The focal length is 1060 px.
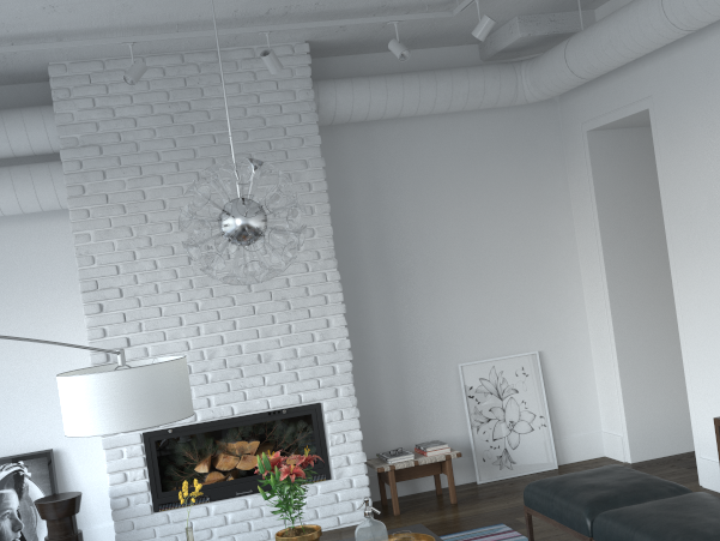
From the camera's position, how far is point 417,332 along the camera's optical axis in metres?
7.78

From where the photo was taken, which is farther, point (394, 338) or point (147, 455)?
point (394, 338)

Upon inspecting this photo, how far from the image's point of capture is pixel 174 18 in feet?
19.9

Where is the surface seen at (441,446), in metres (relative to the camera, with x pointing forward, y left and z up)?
(7.33, -0.57, -1.22)

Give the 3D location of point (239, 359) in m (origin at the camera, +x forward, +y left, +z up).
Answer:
(6.90, 0.78, -0.57)

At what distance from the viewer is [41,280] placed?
23.7 ft

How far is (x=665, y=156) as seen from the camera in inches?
261

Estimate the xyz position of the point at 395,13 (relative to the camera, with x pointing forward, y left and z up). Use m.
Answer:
(6.65, -0.23, 1.60)

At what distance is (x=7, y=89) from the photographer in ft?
23.7

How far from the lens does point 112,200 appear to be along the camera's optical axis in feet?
22.2

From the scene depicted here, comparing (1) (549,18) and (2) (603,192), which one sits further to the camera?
(2) (603,192)

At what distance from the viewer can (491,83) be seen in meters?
7.45

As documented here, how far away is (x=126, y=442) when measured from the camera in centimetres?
673

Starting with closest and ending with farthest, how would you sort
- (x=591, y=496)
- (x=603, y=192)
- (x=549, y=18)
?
1. (x=591, y=496)
2. (x=549, y=18)
3. (x=603, y=192)

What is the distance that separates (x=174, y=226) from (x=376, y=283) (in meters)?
1.63

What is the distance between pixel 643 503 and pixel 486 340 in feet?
10.6

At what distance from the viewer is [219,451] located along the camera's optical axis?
687 cm

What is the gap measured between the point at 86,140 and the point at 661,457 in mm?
4614

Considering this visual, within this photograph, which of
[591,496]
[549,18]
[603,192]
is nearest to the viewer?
[591,496]

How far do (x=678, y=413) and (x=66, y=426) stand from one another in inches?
214

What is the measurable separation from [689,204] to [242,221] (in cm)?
316

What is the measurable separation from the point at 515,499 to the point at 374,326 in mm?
1593

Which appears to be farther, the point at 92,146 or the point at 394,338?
the point at 394,338
